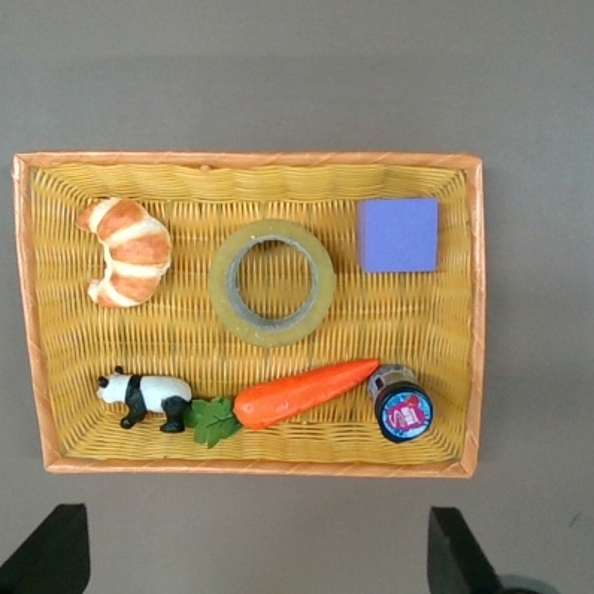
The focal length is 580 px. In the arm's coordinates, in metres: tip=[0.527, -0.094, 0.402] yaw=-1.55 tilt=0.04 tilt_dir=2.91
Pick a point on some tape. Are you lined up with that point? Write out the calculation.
Tape: pixel (264, 332)
Spot straight below the gripper: (287, 341)
Error right in the picture: about -0.020 m
Error up in the picture: about 0.008 m
Picture right, in the arm's axes = (cos(yaw), sin(yaw)) = (cos(-1.55), sin(-1.55)) = (0.021, -1.000)
Picture up, in the arm's axes = (-sin(yaw), cos(yaw)) = (1.000, 0.021)
Move = error right * picture right + error up * picture up = -0.020 * (0.021, -1.000) + 0.008 * (1.000, 0.021) = (0.008, 0.020) m
Goal = tip + move = (0.527, -0.094) + (0.008, 0.020) = (0.535, -0.074) m
Distance to move = sqrt(0.008^2 + 0.020^2) = 0.022 m
Lined up (within 0.02 m)? 0.022 >= 0.02, so no
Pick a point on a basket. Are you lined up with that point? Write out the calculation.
Basket: pixel (420, 323)
Spot straight below the gripper: (287, 341)
Error right in the picture: about 0.126 m
Error up in the picture: about 0.007 m
Picture right, in the arm's axes = (cos(yaw), sin(yaw)) = (cos(-1.55), sin(-1.55)) = (0.021, -1.000)
Picture up, in the arm's axes = (-sin(yaw), cos(yaw)) = (1.000, 0.021)
Move = error right * picture right + error up * picture up = 0.126 * (0.021, -1.000) + 0.007 * (1.000, 0.021) = (0.010, -0.126) m
Goal = tip + move = (0.527, -0.094) + (0.010, -0.126) = (0.537, -0.220) m
Distance to move = sqrt(0.010^2 + (-0.126)^2) = 0.126 m
Lined up (within 0.02 m)? 0.126 >= 0.02, so no
